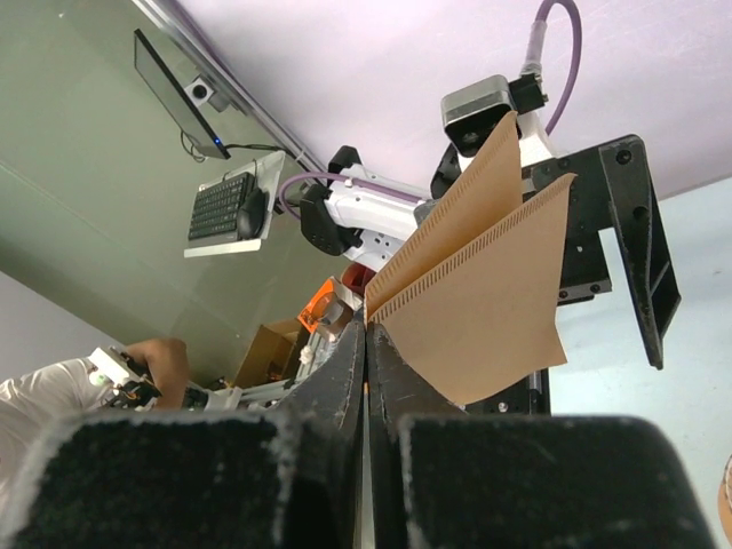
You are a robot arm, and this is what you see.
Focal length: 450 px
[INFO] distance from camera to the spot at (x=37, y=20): 119.7cm.
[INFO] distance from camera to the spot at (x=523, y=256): 16.8cm.
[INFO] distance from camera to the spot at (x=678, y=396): 54.0cm.
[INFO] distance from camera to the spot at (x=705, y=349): 55.3cm.
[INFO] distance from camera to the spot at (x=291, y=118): 84.2cm.
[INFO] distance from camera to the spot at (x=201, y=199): 108.8cm.
